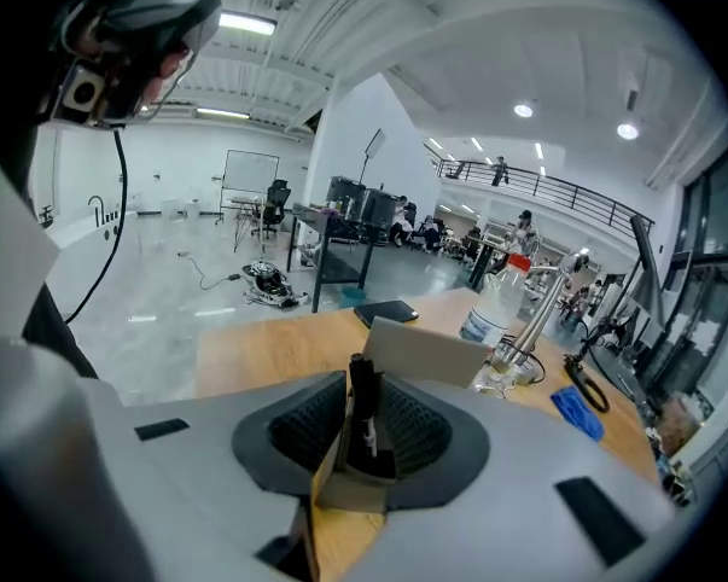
What's the front-to-back distance from pixel (x=335, y=196) to pixel (x=394, y=238), relative to the camera?
Answer:
Along the optical axis, pixel (x=394, y=238) is offset behind pixel (x=335, y=196) by 1.34 meters.
What's the spatial distance between pixel (x=300, y=274) and pixel (x=271, y=202)?
Answer:
Pixel (x=300, y=274) and pixel (x=271, y=202) sit about 1.98 meters from each other.
please estimate depth for pixel (x=345, y=176)
Answer:
The range from the camera to pixel (x=345, y=176) is 2.73 meters.
Find the distance between the black pen at (x=364, y=409) and the camera.
Answer:
The distance from the camera to the black pen at (x=364, y=409) is 0.10 meters.
